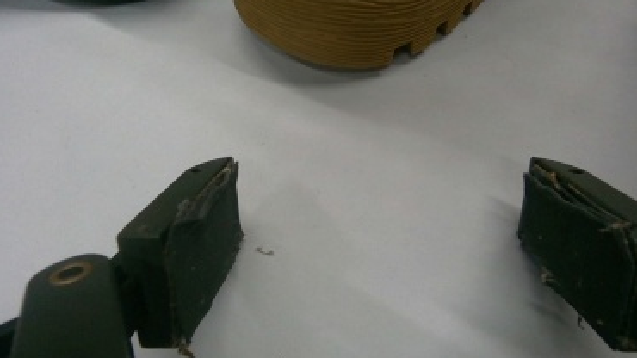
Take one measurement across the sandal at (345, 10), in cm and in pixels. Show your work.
True span ≈ 9.4 cm
Edges: (238, 10), (472, 10)
Span in the image = 472 − 238 = 234 px
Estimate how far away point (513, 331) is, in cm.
9.1
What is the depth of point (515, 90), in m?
0.134
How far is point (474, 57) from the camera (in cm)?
14.3
